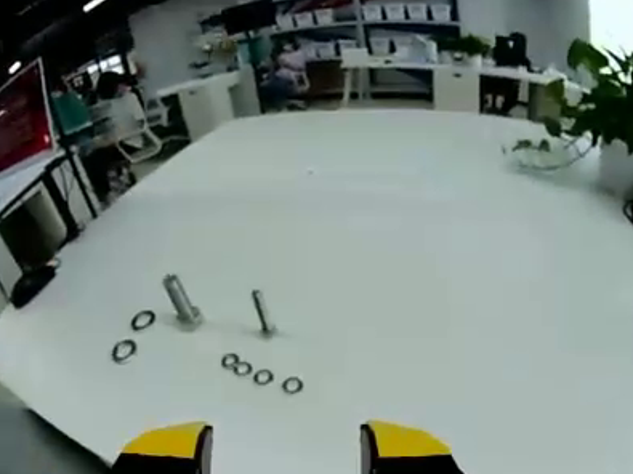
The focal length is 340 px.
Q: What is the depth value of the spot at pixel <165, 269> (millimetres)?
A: Maybe 463 mm.
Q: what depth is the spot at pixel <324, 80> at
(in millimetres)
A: About 4652 mm.
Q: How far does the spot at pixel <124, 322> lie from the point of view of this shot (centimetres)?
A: Maybe 37.4 cm.
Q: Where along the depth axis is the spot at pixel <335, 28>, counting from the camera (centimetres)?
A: I'd estimate 435.7 cm.
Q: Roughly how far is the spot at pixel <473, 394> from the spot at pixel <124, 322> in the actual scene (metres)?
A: Just about 0.408 m.
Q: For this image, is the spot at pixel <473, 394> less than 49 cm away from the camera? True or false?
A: true
